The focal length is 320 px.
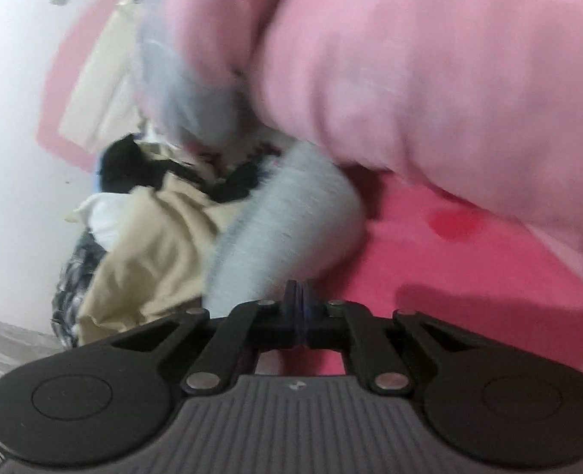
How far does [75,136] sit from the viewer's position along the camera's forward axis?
104.8 centimetres

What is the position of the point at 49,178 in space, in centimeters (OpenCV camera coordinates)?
(-112.8, -26.2, 115.1)

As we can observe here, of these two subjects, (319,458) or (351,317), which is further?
(351,317)

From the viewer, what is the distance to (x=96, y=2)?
2.370ft

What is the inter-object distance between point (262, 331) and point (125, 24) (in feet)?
3.84

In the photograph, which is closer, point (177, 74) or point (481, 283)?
point (481, 283)

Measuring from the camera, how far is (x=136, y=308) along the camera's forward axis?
0.39 m

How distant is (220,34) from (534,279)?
22.3 cm

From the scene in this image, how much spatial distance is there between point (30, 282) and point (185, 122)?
1.73 meters

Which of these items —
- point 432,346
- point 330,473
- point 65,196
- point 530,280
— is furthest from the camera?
point 65,196

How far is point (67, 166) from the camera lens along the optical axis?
3.713 feet

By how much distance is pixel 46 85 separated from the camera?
2.878 feet

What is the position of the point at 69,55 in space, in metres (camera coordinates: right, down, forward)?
(-0.832, -0.666, 0.829)

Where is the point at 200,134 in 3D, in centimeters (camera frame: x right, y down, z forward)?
(-8.5, -9.5, 28.0)

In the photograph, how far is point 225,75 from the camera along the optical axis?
0.683ft

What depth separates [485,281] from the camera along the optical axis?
0.14m

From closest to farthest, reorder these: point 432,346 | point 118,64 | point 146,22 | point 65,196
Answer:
point 432,346 → point 146,22 → point 118,64 → point 65,196

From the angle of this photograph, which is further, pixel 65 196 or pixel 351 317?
pixel 65 196

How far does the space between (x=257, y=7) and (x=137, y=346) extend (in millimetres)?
184

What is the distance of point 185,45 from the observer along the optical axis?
0.565ft

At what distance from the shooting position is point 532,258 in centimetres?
11.9

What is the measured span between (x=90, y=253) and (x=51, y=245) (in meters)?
1.21

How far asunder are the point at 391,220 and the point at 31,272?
6.032 feet
